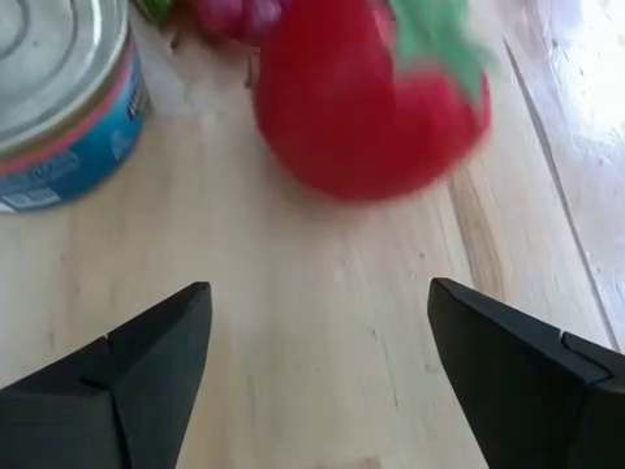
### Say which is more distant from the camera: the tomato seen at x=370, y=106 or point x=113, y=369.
tomato seen at x=370, y=106

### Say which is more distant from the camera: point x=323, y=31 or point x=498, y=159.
point x=498, y=159

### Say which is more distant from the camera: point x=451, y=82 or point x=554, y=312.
point x=554, y=312

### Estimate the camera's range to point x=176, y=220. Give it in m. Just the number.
0.142

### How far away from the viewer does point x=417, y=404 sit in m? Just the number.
0.135

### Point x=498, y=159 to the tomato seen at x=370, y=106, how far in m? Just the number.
0.088

